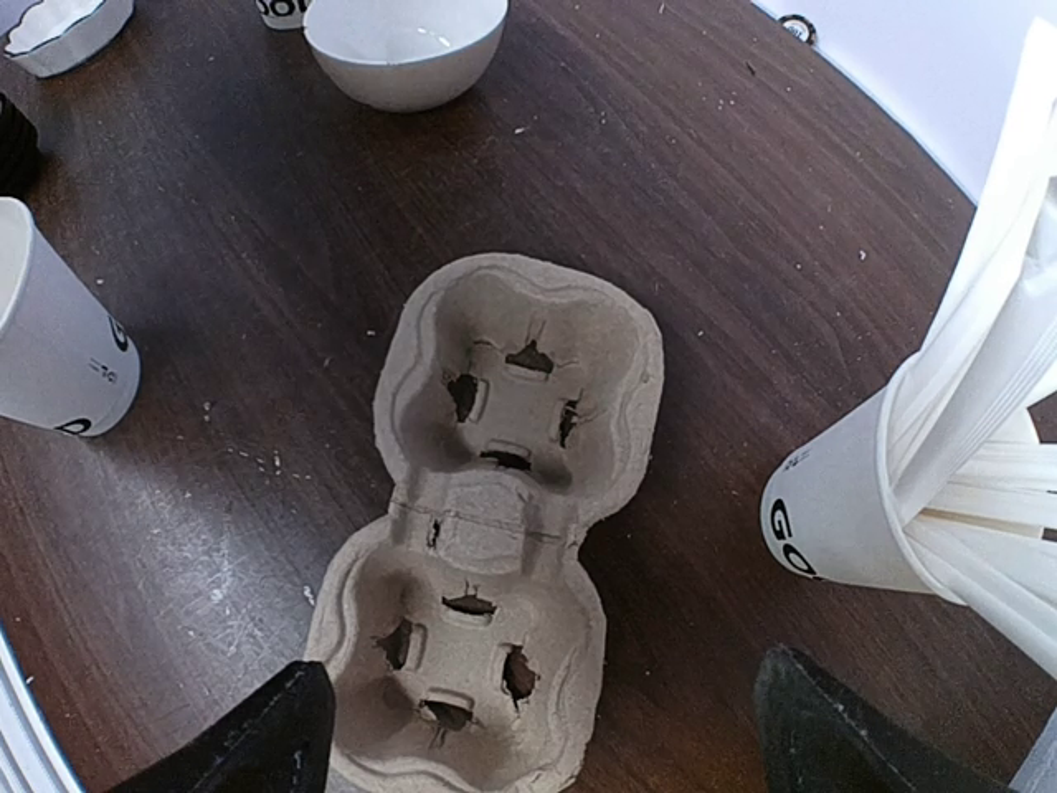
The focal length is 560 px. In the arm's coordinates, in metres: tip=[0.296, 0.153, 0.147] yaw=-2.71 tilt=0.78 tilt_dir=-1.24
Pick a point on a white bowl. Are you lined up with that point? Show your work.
White bowl: pixel (380, 37)
Spot straight below the gripper: (514, 639)
Gap right in the picture ≈ -0.089 m
Gap up in the picture ≈ 0.339 m
Picture right, in the arm's axes = (cos(yaw), sin(yaw)) = (cos(-2.71), sin(-2.71)) = (-0.908, -0.418)
Picture up, in the arm's axes = (-sin(yaw), cos(yaw)) = (0.418, -0.908)
Move = gap right * picture right + gap up * picture up = -0.089 * (-0.908, -0.418) + 0.339 * (0.418, -0.908) = (0.223, -0.271) m
Target = tip + move = (0.296, 0.153) + (0.223, -0.271) = (0.519, -0.118) m
Distance to move = sqrt(0.223^2 + (-0.271)^2) = 0.351 m
Lined up (within 0.02 m)? 0.351 >= 0.02, so no
